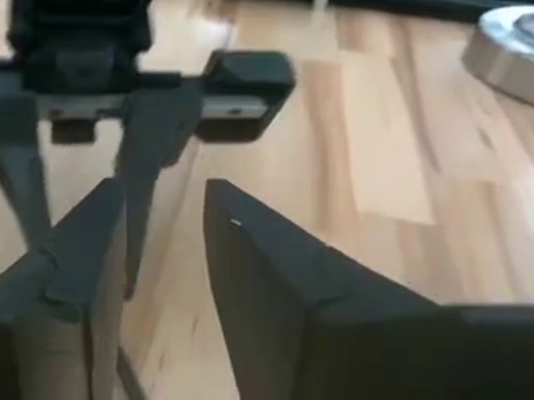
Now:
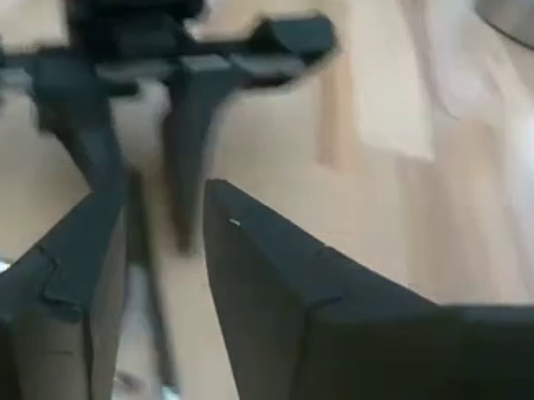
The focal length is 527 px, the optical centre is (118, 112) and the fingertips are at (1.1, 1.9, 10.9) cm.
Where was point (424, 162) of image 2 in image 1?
[425, 226]
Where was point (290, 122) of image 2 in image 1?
[283, 189]
